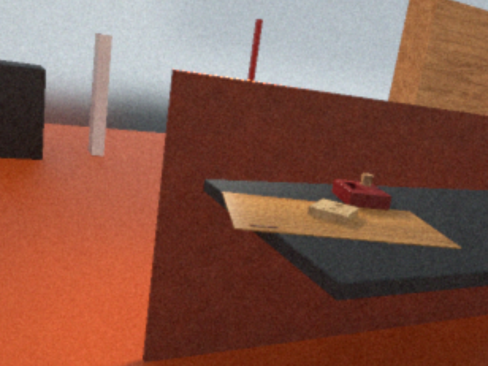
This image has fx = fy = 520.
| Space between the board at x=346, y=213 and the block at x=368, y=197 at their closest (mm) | 52 |
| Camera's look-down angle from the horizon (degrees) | 13 |
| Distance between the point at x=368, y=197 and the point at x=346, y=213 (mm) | 139 |
